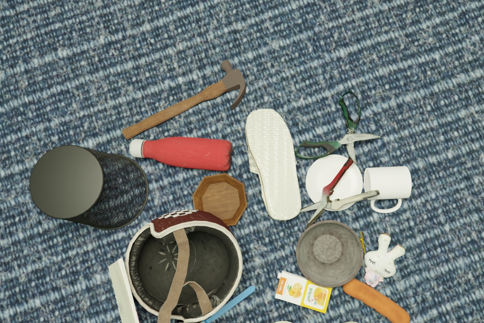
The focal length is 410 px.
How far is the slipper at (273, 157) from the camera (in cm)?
96.9
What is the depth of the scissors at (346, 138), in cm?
98.4
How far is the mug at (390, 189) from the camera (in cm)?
95.1
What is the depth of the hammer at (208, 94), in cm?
101.0
